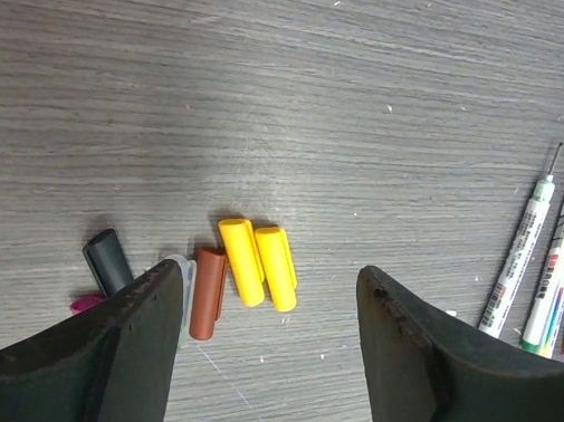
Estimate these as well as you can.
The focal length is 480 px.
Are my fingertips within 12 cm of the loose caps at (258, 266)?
Yes.

